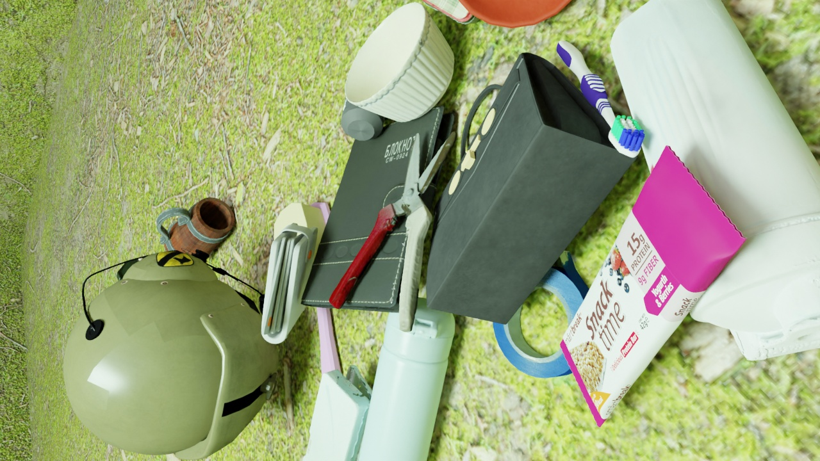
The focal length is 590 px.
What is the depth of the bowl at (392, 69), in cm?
58.7
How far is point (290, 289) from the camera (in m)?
0.613
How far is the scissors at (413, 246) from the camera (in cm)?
52.2
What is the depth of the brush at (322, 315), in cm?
72.9
